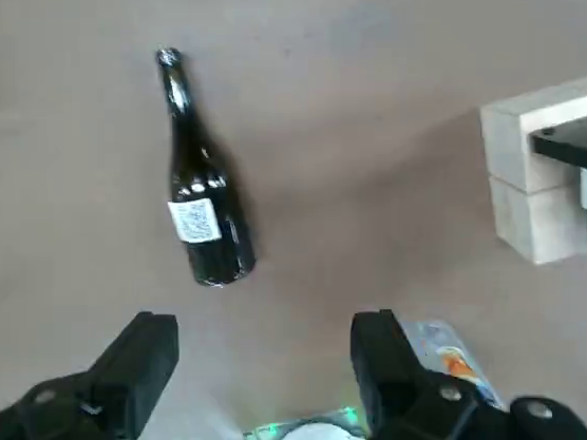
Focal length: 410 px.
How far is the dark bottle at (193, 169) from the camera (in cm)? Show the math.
True span ≈ 29.7 cm
Edge pixels: (156, 52), (230, 283)
Span in the image = √((230 − 156)² + (283 − 52)²) = 243 px
Distance = focal length × true span / span in the image = 410 × 29.7 / 243 = 50.1 cm
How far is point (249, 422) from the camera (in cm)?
68.9
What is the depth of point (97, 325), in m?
0.621
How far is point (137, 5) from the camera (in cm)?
49.6
